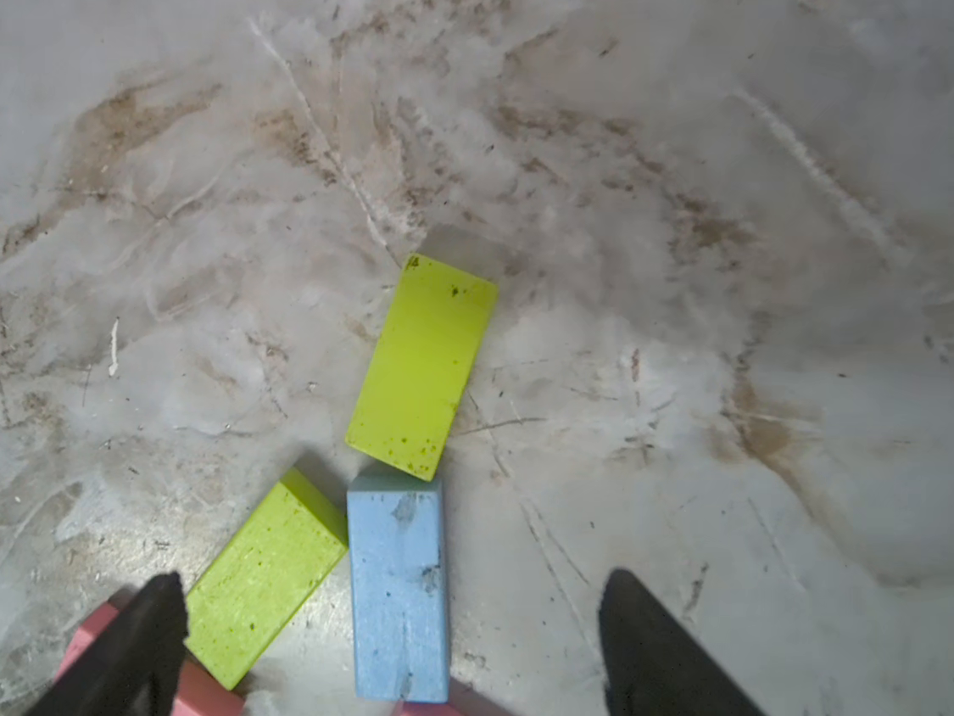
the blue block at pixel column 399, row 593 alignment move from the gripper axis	right 0.1 cm / down 7.2 cm
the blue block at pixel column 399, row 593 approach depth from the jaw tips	5.5 cm
